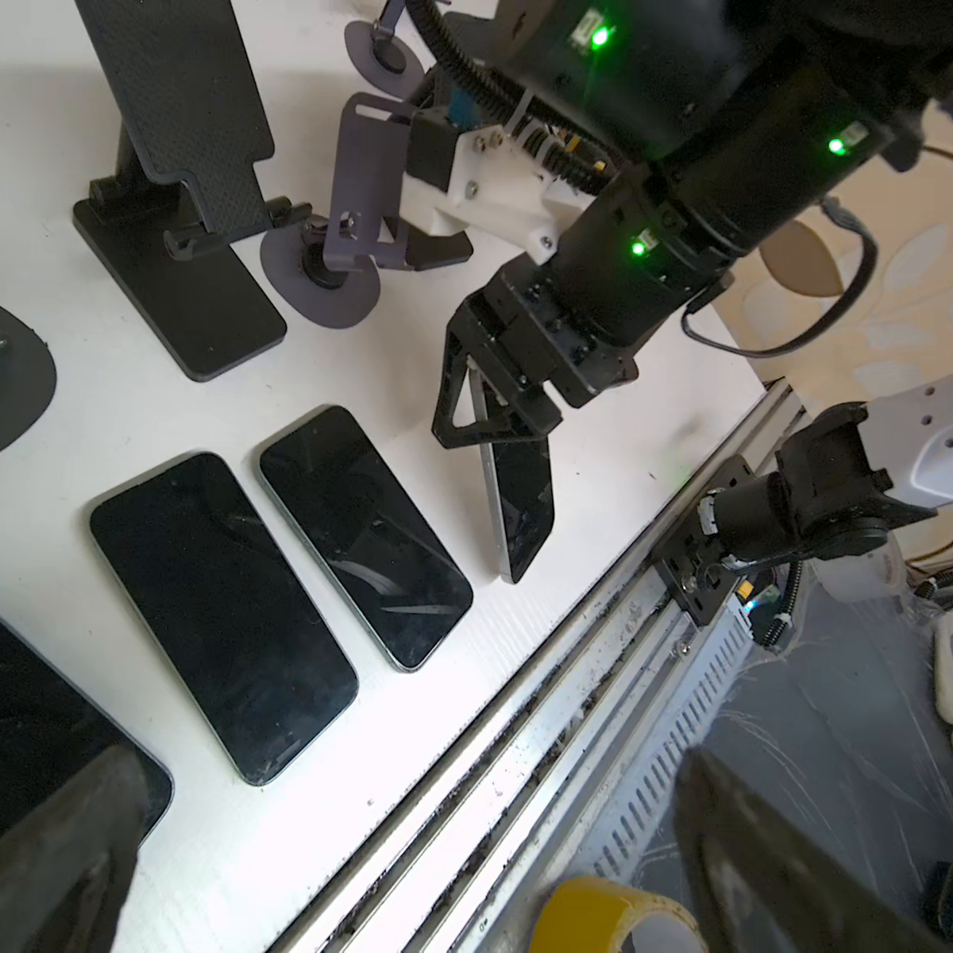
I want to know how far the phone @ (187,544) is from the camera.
26.3 cm
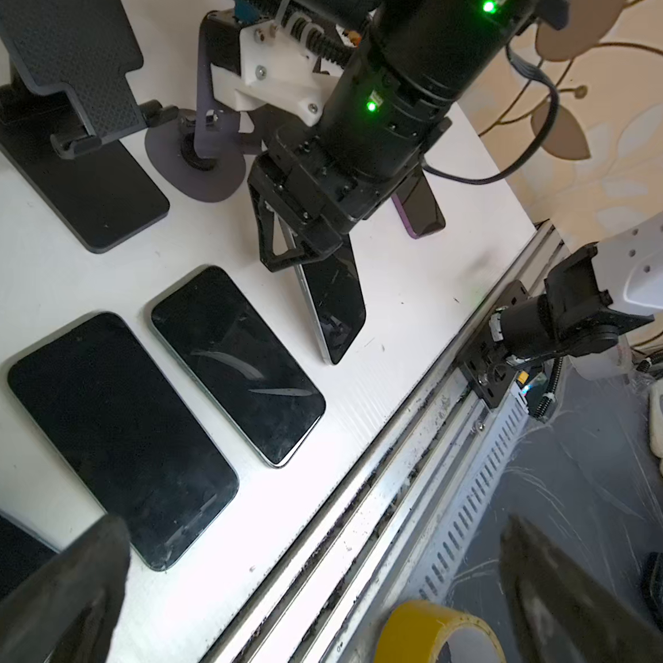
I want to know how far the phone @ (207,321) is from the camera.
29.0 cm
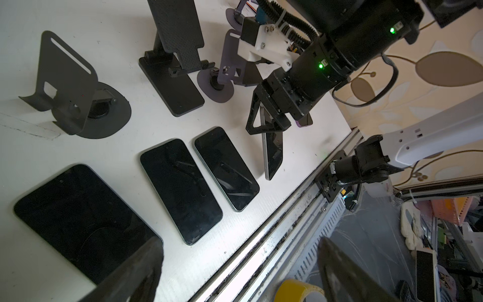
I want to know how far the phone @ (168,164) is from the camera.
26.2 cm
